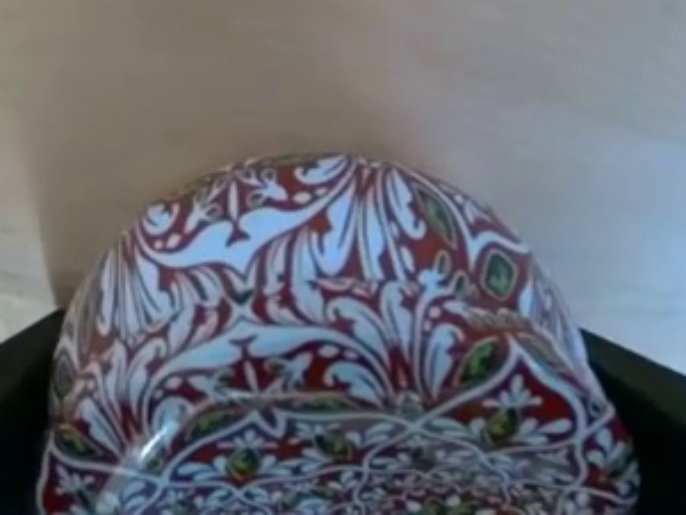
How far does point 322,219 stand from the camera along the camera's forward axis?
0.241ft

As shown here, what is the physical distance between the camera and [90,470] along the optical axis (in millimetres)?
68

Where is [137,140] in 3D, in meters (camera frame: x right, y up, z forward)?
(-0.023, 0.013, 0.081)

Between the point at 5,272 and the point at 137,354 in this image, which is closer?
the point at 137,354

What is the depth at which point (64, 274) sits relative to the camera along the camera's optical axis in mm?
93

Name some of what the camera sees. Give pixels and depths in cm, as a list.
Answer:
- round red-and-white patterned tin (329, 383): 6.7 cm

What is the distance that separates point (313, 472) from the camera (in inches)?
2.80

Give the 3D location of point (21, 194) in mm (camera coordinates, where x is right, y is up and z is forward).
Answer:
(-39, 7, 84)

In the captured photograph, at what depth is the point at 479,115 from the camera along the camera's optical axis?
3.37 inches

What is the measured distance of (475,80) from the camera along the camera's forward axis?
0.083 metres

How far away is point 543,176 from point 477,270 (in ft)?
0.078

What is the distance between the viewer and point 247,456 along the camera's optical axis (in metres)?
0.069

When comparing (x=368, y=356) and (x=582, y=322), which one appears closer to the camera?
(x=368, y=356)

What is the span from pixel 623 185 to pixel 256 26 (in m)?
0.050

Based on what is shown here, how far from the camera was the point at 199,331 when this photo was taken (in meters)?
0.067

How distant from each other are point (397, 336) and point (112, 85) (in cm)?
4.0
